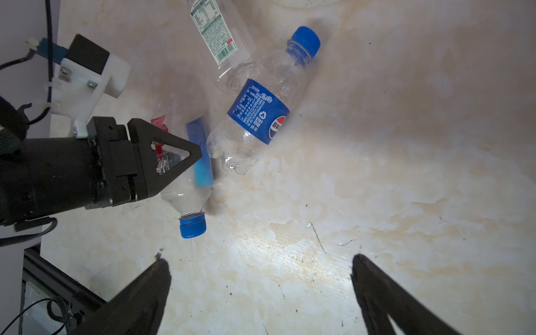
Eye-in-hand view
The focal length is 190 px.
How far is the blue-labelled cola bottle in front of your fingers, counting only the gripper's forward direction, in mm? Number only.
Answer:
119
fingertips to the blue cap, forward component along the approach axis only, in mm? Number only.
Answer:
102
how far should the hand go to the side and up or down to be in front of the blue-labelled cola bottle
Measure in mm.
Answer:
1 to the right; 40 up
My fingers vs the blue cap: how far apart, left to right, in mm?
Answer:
78 to the left
